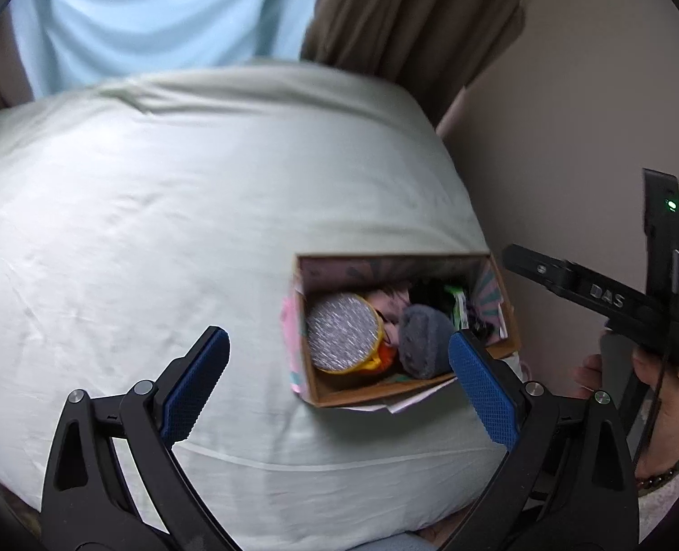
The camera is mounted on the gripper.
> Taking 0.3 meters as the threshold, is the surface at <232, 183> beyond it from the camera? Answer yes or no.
yes
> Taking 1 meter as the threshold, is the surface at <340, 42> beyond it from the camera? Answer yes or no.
no
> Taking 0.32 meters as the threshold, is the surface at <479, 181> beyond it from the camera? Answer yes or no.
yes
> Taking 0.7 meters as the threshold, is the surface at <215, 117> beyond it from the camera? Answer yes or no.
no
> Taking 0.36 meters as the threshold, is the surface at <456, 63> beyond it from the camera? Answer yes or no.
yes
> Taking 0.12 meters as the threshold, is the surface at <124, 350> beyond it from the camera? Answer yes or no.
yes
